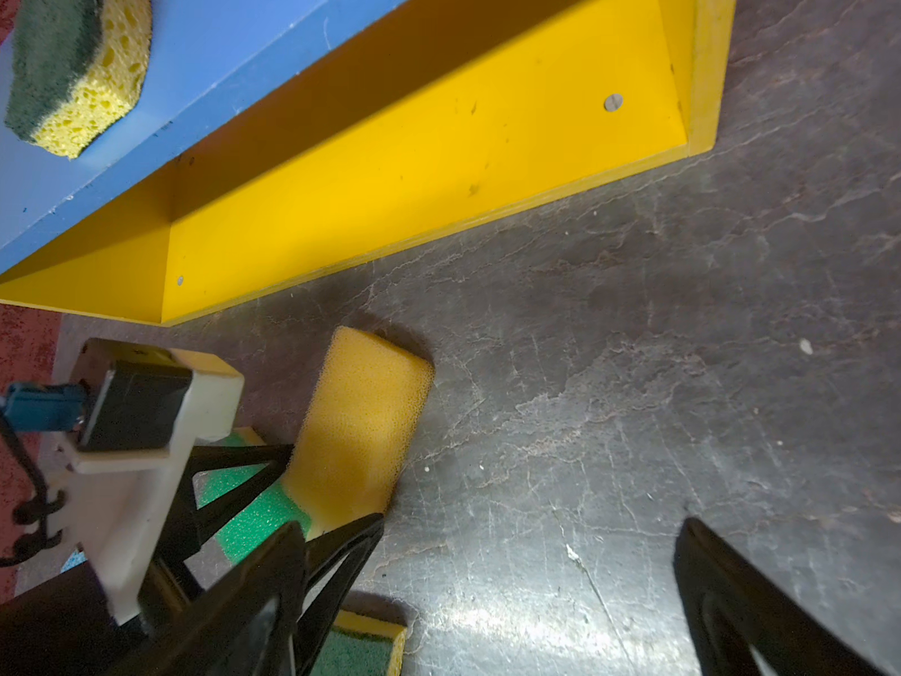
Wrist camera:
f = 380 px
EE-frame vertical error the blue board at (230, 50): 11.0cm up
the plain yellow rectangular foam sponge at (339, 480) side relative to gripper (left/right): Left
L/R offset from the fingertips to the blue board: 9.0cm to the left
